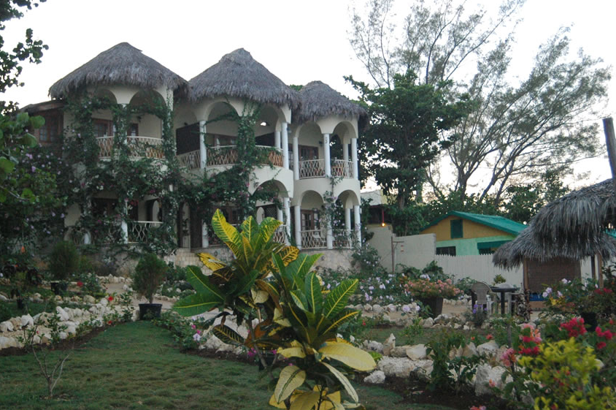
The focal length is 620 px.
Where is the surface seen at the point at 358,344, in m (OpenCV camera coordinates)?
(0.58, 1.58, 7.06)

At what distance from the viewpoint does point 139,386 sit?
5868mm

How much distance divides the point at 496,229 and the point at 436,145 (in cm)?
514

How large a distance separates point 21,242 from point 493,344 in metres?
12.4

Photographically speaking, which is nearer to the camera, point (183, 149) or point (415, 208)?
point (183, 149)

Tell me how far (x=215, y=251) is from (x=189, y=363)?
12202mm

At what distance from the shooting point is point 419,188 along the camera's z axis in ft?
89.4

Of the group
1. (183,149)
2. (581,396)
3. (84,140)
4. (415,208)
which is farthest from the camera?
(415,208)

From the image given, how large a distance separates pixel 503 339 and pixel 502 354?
1.26 meters

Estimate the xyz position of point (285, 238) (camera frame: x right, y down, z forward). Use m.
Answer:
(-0.74, 1.12, 20.72)

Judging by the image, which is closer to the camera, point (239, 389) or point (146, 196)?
point (239, 389)

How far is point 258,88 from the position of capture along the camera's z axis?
20.3m

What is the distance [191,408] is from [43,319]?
3.87 meters

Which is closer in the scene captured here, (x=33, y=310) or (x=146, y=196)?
(x=33, y=310)

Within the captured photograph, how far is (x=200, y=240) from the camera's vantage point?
67.1 ft

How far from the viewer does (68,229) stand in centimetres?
1803

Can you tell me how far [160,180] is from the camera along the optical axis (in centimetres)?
1831

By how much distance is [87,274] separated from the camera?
573 inches

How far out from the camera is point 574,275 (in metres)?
16.4

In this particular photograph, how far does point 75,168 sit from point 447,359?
1518cm

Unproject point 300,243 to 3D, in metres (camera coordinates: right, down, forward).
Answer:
(-0.28, 1.36, 22.29)

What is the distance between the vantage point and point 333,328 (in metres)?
3.10

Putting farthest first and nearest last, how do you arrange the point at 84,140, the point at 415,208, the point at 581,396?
the point at 415,208 → the point at 84,140 → the point at 581,396
